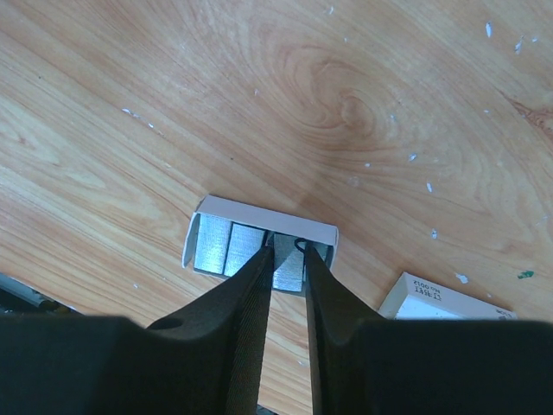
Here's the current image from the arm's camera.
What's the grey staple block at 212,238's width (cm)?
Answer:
1.2cm
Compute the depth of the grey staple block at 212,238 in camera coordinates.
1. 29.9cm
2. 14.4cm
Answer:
2
